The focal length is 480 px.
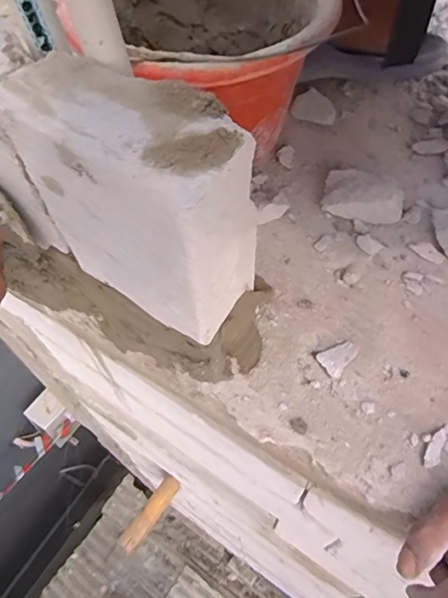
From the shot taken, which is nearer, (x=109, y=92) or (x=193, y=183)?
(x=193, y=183)

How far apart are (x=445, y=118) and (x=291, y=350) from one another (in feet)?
1.075

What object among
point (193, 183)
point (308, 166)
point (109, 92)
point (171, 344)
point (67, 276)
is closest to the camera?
point (193, 183)

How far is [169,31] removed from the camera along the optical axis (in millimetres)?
532

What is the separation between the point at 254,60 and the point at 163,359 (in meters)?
0.254

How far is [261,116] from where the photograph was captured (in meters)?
0.444

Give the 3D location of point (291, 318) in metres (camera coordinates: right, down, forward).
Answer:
(0.061, 0.017, 0.426)

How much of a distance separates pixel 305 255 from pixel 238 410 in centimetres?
16.7

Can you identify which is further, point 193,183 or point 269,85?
point 269,85

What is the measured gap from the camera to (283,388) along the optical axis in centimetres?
39.5

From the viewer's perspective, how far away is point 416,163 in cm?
51.4

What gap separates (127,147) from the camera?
250mm

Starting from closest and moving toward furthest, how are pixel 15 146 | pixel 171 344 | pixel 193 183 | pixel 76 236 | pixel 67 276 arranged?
pixel 193 183, pixel 15 146, pixel 76 236, pixel 171 344, pixel 67 276

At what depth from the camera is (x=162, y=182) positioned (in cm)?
24.1

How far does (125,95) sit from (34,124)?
5.3cm

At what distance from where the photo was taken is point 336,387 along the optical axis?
39.4 centimetres

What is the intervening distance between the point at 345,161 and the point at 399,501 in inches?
13.59

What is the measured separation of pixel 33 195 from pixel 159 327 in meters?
0.143

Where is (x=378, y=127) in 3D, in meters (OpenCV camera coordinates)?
(0.179, -0.199, 0.552)

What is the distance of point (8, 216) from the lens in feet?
1.174

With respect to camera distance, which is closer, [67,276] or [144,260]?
[144,260]

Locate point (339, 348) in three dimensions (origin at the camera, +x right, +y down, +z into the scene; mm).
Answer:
(98, 42, 403)

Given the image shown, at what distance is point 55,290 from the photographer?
1.483 feet
